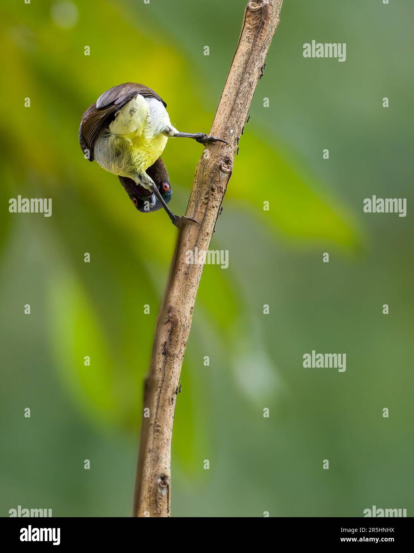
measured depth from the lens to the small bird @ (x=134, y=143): 13.9 inches
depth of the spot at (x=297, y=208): 14.4 inches
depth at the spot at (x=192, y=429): 14.5 inches
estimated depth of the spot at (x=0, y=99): 12.9 inches
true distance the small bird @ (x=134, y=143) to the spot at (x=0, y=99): 2.2 inches
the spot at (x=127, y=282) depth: 13.9 inches
